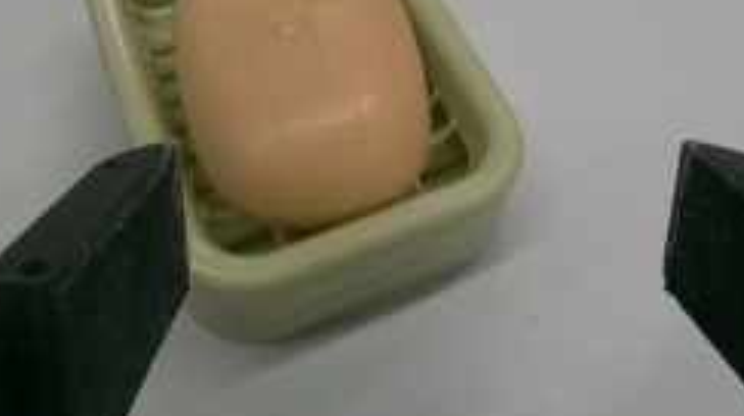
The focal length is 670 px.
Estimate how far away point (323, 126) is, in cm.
14.0
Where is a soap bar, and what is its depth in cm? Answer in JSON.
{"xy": [298, 62], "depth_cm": 14.6}
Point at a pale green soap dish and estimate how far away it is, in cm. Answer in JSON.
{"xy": [280, 279], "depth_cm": 13.4}
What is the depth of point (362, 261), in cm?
14.2
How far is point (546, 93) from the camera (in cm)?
19.9
